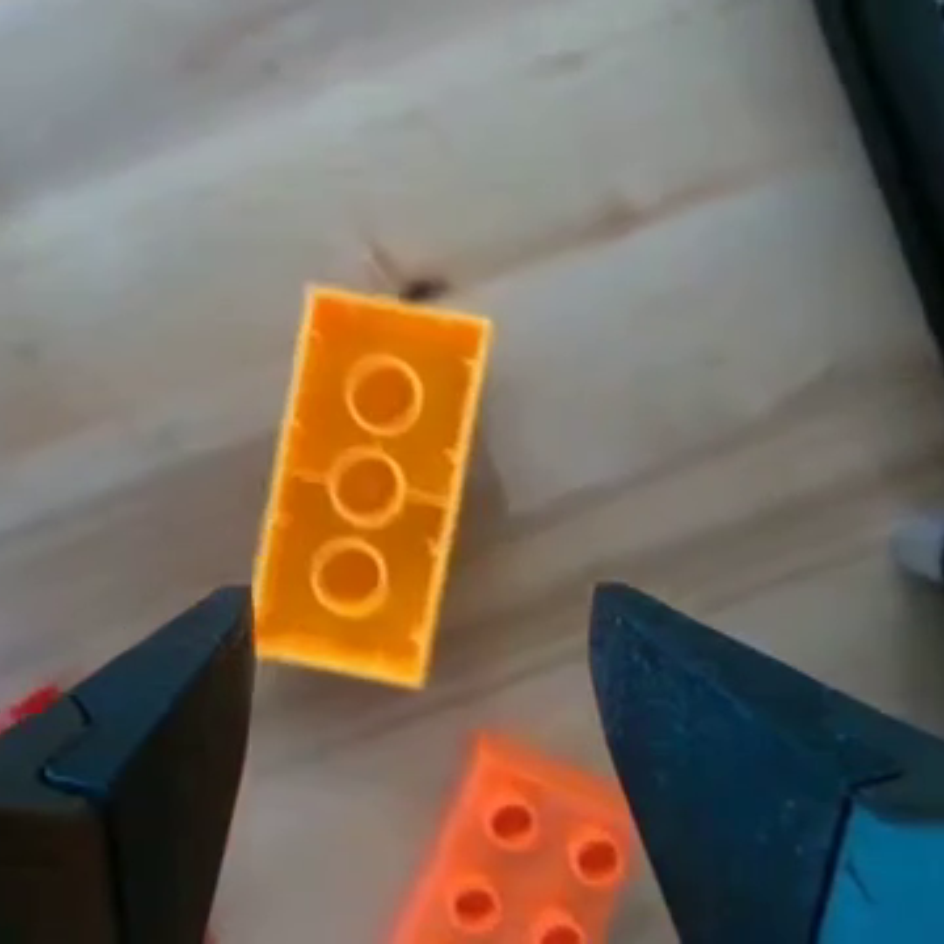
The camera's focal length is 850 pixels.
To grab the smaller orange-red studded brick at [520, 835] from the side while staying clear of the orange-yellow studded plastic brick at [371, 489], approach from its left or right side, camera's view?
1) left 2) right
2
Filling the blank in 'the orange-yellow studded plastic brick at [371, 489] is to the ___ of the smaller orange-red studded brick at [520, 835]', which word makes it false, right or left?
1) right 2) left
1
